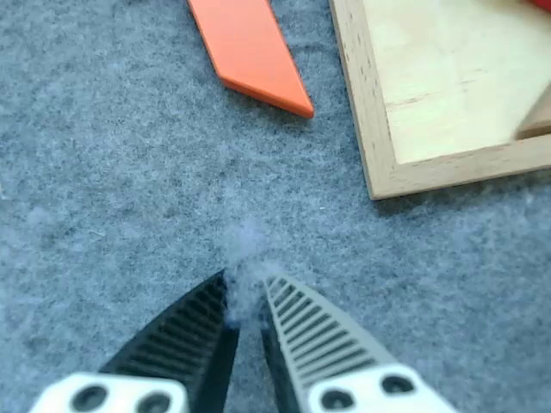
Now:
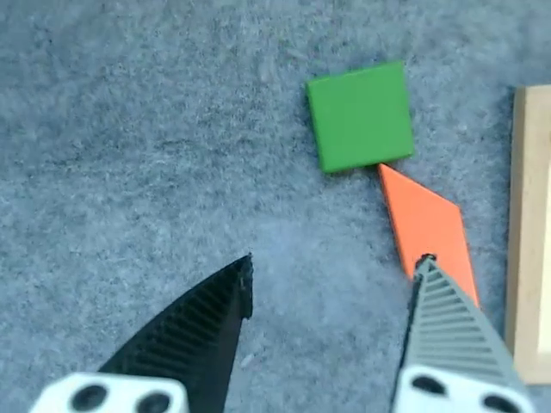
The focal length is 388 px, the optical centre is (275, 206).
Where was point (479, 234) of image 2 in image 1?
[301, 32]
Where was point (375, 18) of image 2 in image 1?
out of view
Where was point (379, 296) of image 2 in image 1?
[203, 126]
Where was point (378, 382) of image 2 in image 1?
[217, 246]
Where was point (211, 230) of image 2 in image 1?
[12, 75]
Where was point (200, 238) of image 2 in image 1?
[0, 87]
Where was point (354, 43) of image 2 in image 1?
out of view
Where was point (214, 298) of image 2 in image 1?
on the gripper
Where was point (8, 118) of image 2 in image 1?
out of view
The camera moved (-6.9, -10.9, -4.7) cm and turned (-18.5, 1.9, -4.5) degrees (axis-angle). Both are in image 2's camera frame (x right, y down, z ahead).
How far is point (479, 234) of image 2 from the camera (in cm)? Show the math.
Same point in image 1: (301, 32)
Lens distortion: small
With the camera's turn undone = (301, 32) rotated by (18.5, -1.9, 4.5) degrees = (315, -147)
Parallax in y = -147 - 234 = -381 px
Pixels from centre = -147 - 206 = -353 px
Depth = (focal length * move down - pixels from centre * move ahead) / parallax = (388 * (-10.9) - (-353) * (-4.7)) / (-381) = (-4229.2 - 1659.1) / (-381) = -5888.3 / (-381) = 15.5 cm
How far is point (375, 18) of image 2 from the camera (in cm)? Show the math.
Same point in image 1: out of view, so can't triangulate
Estimated depth ≈ 14.0 cm
